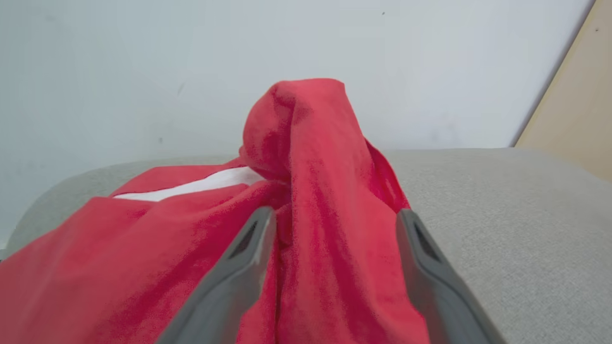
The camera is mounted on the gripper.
camera-to-pixel (x=570, y=88) minus camera-to-pixel (x=62, y=173), in cm? -> That's about 34.8 cm.
whether the clothing seen at (x=315, y=155) is farther from the viewer than pixel (x=439, y=15)
Reply YES or NO. -> NO
Let me check the distance from pixel (x=317, y=154) to the clothing seen at (x=315, y=155). Report lengths in cm. -> Just about 0.1 cm.
Pixel (x=578, y=337): less than 9 cm from camera? Reply YES or NO. -> NO
